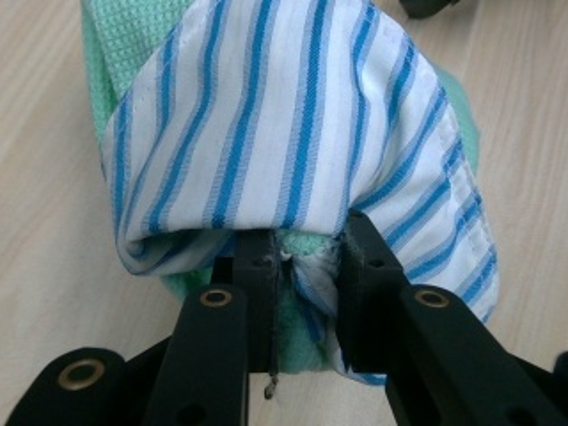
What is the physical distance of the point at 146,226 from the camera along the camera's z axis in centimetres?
8.7

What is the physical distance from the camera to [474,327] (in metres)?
0.064

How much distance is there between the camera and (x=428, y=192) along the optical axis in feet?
0.333

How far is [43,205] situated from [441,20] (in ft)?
0.708

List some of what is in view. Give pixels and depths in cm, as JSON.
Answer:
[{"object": "green cloth", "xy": [110, 43], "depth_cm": 9.9}]

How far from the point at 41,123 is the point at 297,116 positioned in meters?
0.135

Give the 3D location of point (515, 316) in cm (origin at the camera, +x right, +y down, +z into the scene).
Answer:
(10.2, 4.6, 17.5)

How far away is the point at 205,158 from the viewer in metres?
0.089

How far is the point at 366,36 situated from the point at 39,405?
0.100 meters

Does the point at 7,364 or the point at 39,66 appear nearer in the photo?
the point at 7,364

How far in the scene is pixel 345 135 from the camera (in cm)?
9.1

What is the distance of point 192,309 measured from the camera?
6.7 cm

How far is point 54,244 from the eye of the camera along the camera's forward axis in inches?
6.03

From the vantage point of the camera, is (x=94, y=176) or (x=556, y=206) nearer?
(x=94, y=176)

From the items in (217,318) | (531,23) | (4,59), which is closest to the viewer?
(217,318)

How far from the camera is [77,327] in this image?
14.7 centimetres

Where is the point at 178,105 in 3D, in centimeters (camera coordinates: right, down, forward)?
(-2.6, -2.7, 9.4)

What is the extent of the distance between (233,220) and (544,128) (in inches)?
7.44
